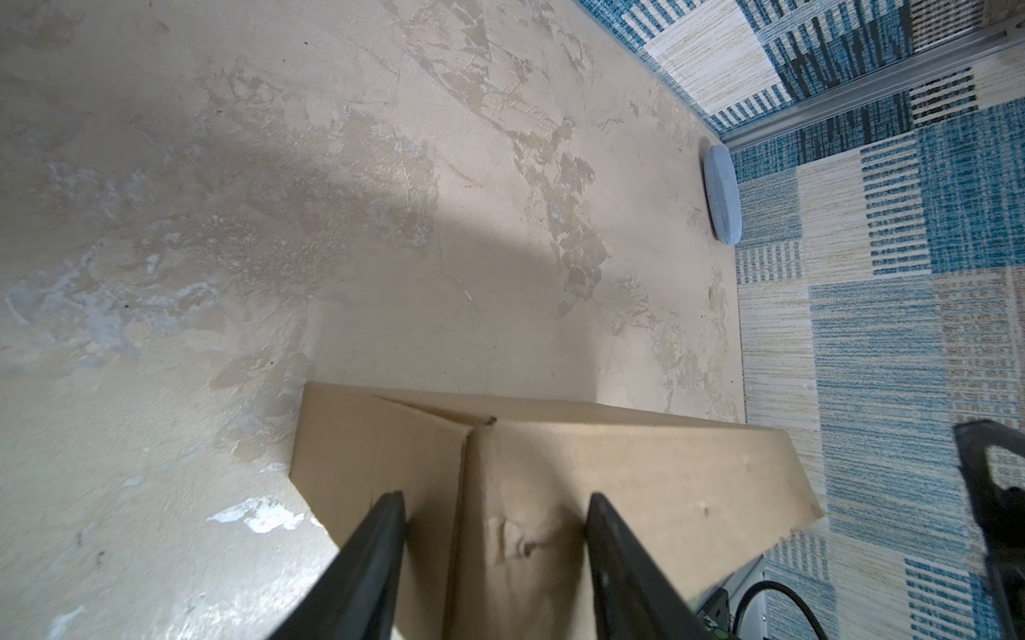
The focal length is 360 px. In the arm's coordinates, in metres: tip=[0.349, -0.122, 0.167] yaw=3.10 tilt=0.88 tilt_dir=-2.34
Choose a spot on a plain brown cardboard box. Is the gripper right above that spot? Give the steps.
Plain brown cardboard box: at (496, 468)
Going straight down, the gripper lands at: (488, 515)
Error right in the picture: about -0.007 m (measured parallel to the ground, though from here the point appears right of the landing spot)
Error up in the picture: about 0.014 m
Picture right, in the arm's axes = (cos(yaw), sin(yaw)) = (cos(3.10), sin(3.10)) = (-0.999, 0.042)
Picture up, in the arm's axes = (-sin(yaw), cos(yaw)) = (-0.042, -0.999)
Move = error right * picture right + error up * picture up = -0.007 * (-0.999, 0.042) + 0.014 * (-0.042, -0.999) = (0.006, -0.014) m
New position = tip + move = (0.349, -0.122) + (0.006, -0.014) = (0.355, -0.136) m
Distance to move = sqrt(0.006^2 + (-0.014)^2) = 0.015 m
Lined up (within 0.02 m)? 0.015 < 0.02, so yes
